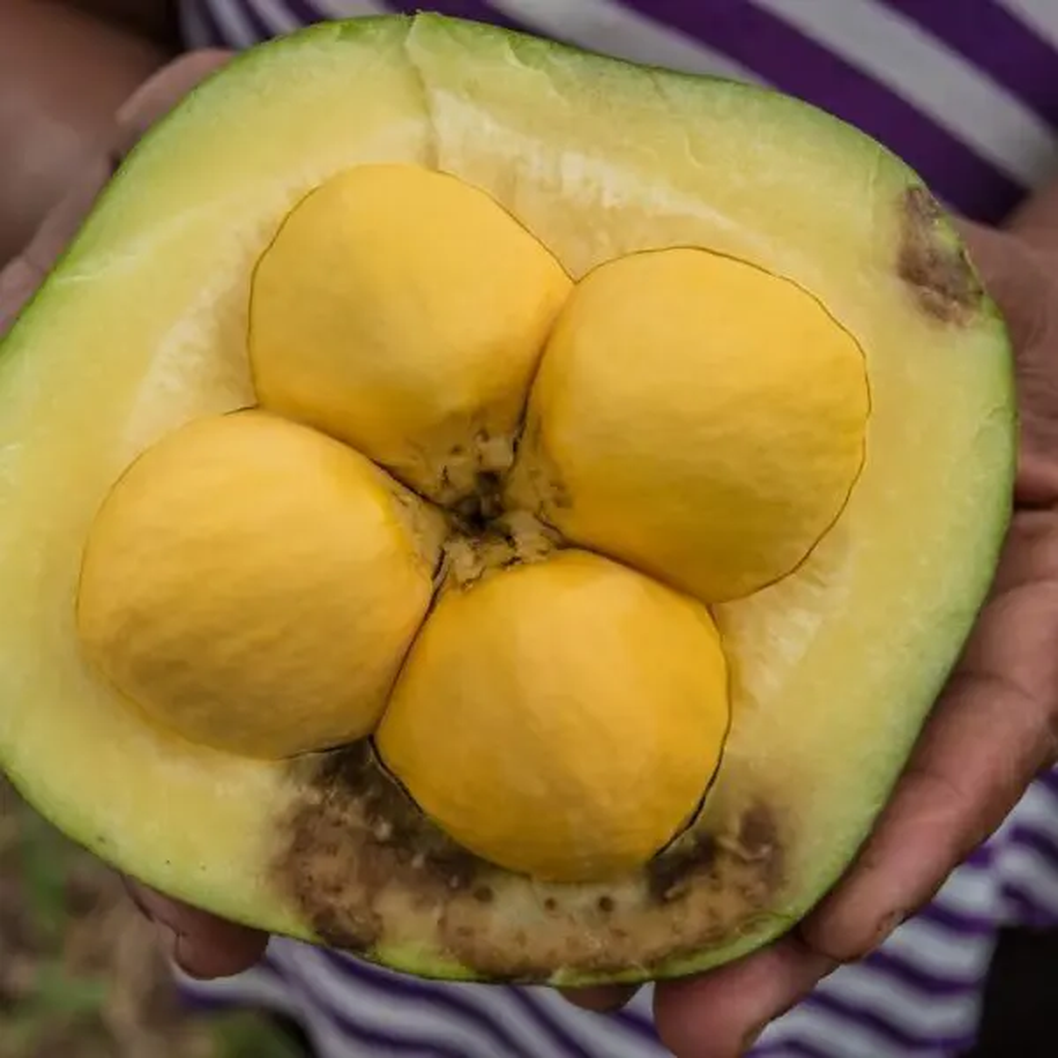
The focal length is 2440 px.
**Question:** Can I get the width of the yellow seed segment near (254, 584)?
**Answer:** 0.056 metres

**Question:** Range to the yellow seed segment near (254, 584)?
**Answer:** 0.387 metres

